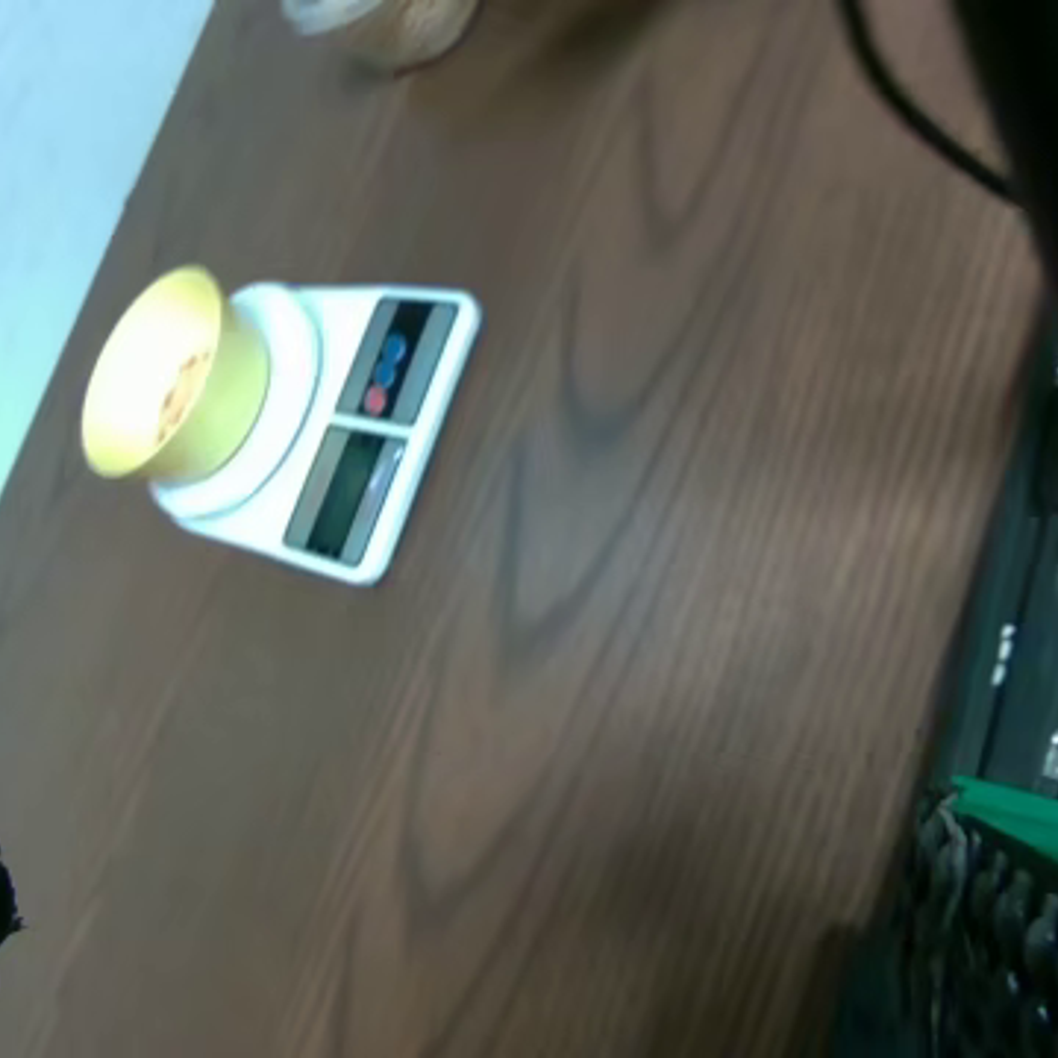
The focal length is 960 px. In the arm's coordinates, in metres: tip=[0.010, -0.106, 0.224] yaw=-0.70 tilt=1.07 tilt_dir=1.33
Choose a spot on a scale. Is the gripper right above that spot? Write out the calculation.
Scale: pixel (307, 498)
Going straight down, the gripper lands at: (977, 948)
Gap right in the image ≈ -0.264 m
Gap up in the image ≈ 0.214 m
Image right, in the arm's axes = (cos(yaw), sin(yaw)) = (cos(-0.70), sin(-0.70)) = (0.765, -0.644)
Image up, in the arm's axes = (-sin(yaw), cos(yaw)) = (0.644, 0.765)
Move = gap right · image right + gap up · image up = -0.264 · (0.765, -0.644) + 0.214 · (0.644, 0.765) = (-0.064, 0.334) m
Goal = tip + move = (0.010, -0.106) + (-0.064, 0.334) = (-0.054, 0.228) m
Distance to move = √((-0.064)² + 0.334²) = 0.340 m
Lined up (within 0.02 m)? 0.340 ≥ 0.02, so no
